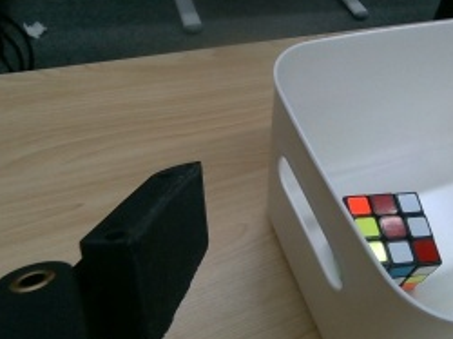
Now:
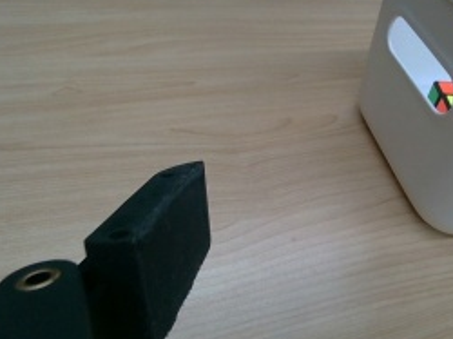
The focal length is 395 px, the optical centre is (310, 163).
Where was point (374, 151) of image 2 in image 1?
[288, 268]
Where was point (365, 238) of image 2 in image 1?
out of view
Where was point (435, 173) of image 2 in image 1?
[339, 334]
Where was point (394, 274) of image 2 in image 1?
out of view
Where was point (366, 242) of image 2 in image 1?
out of view
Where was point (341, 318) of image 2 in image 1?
out of view
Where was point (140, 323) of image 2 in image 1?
on the gripper
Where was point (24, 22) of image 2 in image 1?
out of view
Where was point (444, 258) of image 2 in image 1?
out of view
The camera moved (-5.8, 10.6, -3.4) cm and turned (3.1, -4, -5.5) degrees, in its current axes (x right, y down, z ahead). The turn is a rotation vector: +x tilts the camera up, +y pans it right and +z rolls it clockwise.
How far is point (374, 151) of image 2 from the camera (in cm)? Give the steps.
Match in image 1: (288, 268)
Lens distortion: small
With the camera's turn undone = (288, 268) rotated by (-3.1, 4, 5.5) degrees = (304, 290)
Parallax in y = 290 − 151 = 139 px
Pixels from centre = 290 − 163 = 127 px
Depth = (focal length × move down − pixels from centre × move ahead) ÷ parallax = (395 × 10.6 − 127 × (-3.4)) ÷ 139 = (4187 − (-431.8)) ÷ 139 = 4618.8 ÷ 139 = 33.2 cm
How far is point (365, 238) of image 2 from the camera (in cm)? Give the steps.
Match in image 1: out of view, so can't triangulate
Depth by eye ≈ 27.6 cm
